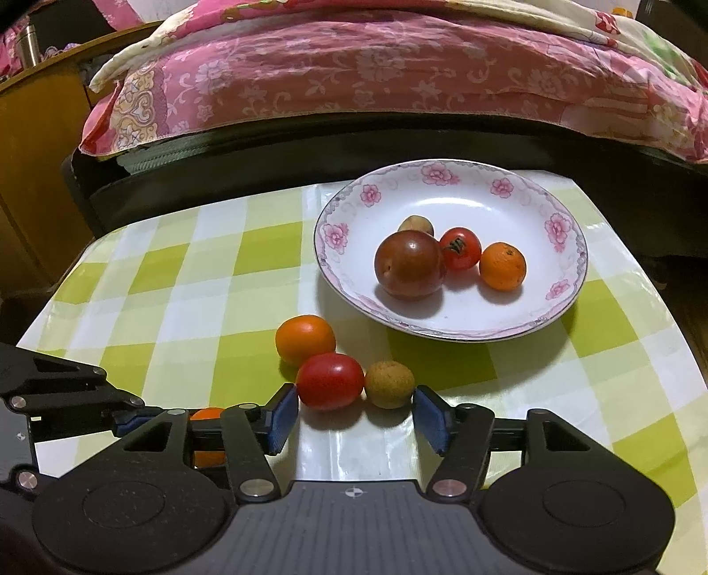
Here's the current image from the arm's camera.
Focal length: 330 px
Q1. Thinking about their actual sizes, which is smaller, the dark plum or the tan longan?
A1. The tan longan.

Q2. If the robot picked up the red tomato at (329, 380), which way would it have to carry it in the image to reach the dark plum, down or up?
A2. Up.

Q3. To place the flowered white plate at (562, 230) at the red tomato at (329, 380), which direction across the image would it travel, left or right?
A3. Left.

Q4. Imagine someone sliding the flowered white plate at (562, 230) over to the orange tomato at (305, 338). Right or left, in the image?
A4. Left.

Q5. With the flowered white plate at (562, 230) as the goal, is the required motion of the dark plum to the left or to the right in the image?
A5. Right.

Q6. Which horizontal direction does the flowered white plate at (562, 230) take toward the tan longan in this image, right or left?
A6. Left.

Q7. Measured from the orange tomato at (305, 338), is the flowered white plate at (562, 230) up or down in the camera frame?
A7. Up.

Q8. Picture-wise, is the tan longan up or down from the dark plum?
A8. Down.

